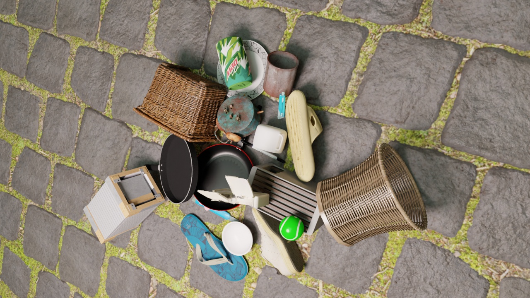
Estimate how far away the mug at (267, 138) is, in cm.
112.0
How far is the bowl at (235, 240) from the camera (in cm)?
122.6
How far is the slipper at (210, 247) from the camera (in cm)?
126.9
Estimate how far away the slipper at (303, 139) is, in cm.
109.0
